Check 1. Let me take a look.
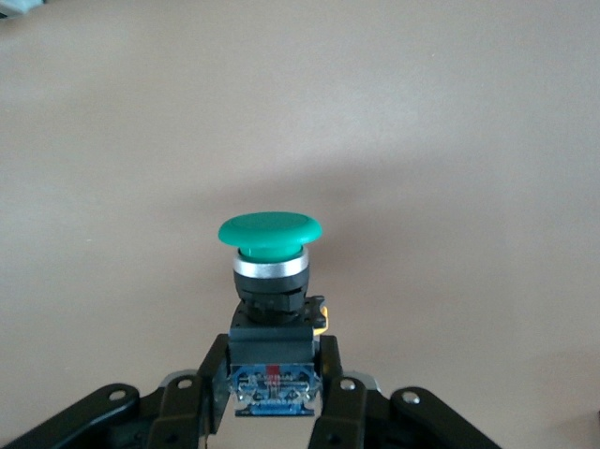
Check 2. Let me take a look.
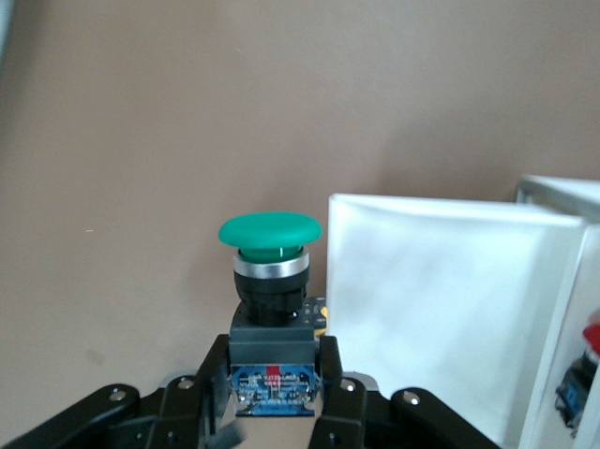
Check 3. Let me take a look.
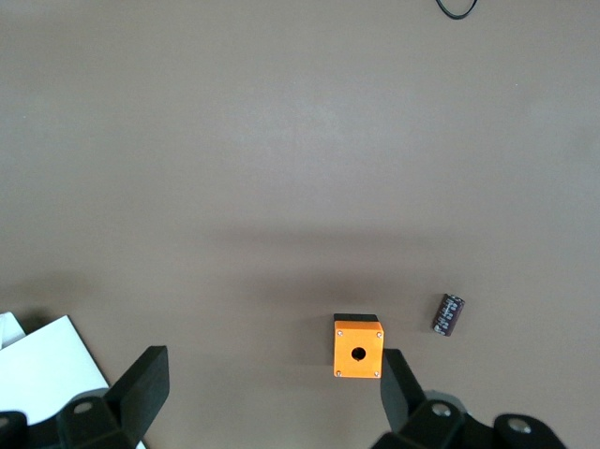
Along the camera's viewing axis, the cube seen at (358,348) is 56.9 cm out.
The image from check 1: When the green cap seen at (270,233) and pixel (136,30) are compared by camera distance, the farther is pixel (136,30).
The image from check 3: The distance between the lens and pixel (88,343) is 63.2 cm.
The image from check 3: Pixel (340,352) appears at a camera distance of 54.9 cm.
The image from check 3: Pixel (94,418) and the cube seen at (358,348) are 50.8 cm apart.
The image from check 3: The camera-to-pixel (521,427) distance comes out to 9.4 cm.
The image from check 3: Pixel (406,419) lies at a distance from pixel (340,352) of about 45.5 cm.
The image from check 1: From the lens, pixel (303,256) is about 13.8 cm away.
